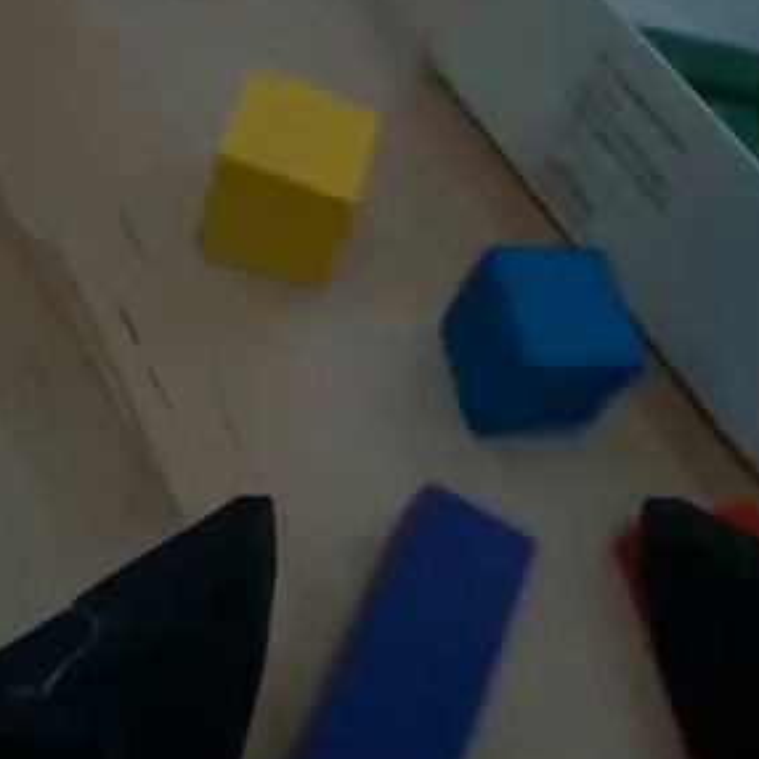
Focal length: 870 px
Question: Next: overall length of the yellow cube at (290, 173).
[A] 4.2 cm
[B] 2.1 cm
Answer: A

Question: Is the blue cube at (540, 338)'s width under 7 cm?
[A] Yes
[B] No
Answer: A

Question: Quick one: is the yellow cube at (290, 173) under 6 cm wide?
[A] No
[B] Yes
Answer: B

Question: How distant is the blue cube at (540, 338) from the dark blue bar at (415, 643)?
[A] 6.3 cm
[B] 3.8 cm
Answer: A

Question: What is the depth value of the dark blue bar?
[A] 23.6 cm
[B] 14.2 cm
Answer: B

